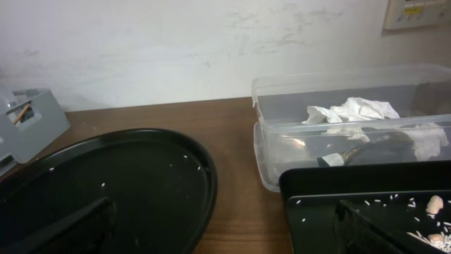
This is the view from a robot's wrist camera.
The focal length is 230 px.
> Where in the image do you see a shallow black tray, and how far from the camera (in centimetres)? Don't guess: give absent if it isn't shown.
column 352, row 190, 29.7 centimetres
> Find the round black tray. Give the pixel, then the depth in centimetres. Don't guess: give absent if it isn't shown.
column 106, row 184, 36.6 centimetres
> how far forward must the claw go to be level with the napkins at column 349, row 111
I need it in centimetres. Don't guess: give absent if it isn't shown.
Approximately 30.6 centimetres
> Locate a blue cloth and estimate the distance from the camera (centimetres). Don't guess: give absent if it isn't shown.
absent
